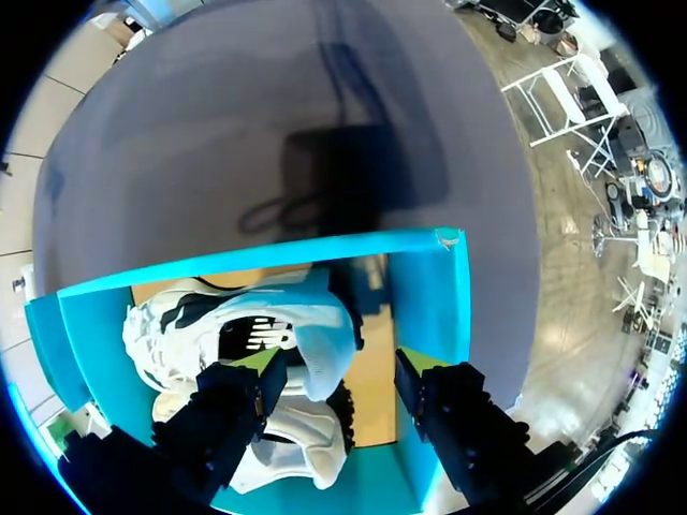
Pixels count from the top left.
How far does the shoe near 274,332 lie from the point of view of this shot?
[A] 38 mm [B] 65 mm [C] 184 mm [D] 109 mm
C
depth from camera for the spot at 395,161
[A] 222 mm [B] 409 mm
A
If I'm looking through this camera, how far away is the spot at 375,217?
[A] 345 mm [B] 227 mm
B
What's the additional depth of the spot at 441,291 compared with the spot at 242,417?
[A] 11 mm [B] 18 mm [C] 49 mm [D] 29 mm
C
